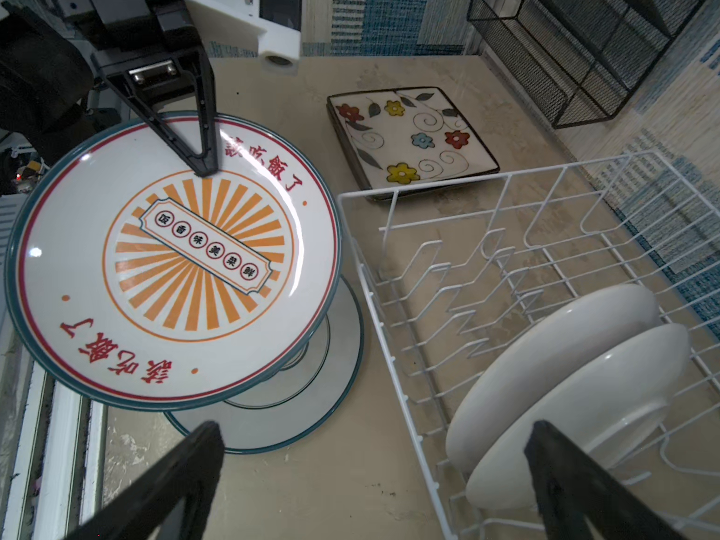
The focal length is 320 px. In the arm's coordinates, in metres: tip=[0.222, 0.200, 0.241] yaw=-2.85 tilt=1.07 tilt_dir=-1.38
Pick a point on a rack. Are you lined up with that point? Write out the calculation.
Rack: at (478, 257)
Where the gripper would land, going straight down: (326, 477)
Offset right in the image ≈ 0.186 m
Offset up in the image ≈ 0.238 m
Image right, in the arm's axes = (cos(yaw), sin(yaw)) = (cos(-2.85), sin(-2.85)) = (-0.958, -0.287)
Image up, in the arm's axes = (-sin(yaw), cos(yaw)) = (0.287, -0.958)
Move = offset right × image right + offset up × image up = 0.186 × (-0.958, -0.287) + 0.238 × (0.287, -0.958) = (-0.110, -0.281) m
Goal = tip + move = (0.222, 0.200) + (-0.110, -0.281) = (0.112, -0.081) m
Distance to move = √((-0.110)² + (-0.281)²) = 0.302 m
Lined up (within 0.02 m)? 0.302 ≥ 0.02, so no
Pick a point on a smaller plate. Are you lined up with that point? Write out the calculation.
Smaller plate: at (276, 412)
Where the gripper would land, going straight down: (326, 477)
Offset right in the image ≈ -0.052 m
Offset up in the image ≈ 0.049 m
Image right, in the arm's axes = (cos(yaw), sin(yaw)) = (cos(-2.85), sin(-2.85)) = (-0.958, -0.287)
Image up, in the arm's axes = (-sin(yaw), cos(yaw)) = (0.287, -0.958)
Move = offset right × image right + offset up × image up = -0.052 × (-0.958, -0.287) + 0.049 × (0.287, -0.958) = (0.064, -0.032) m
Goal = tip + move = (0.222, 0.200) + (0.064, -0.032) = (0.286, 0.168) m
Distance to move = √(0.064² + (-0.032)²) = 0.072 m
Lined up (within 0.02 m)? 0.072 ≥ 0.02, so no
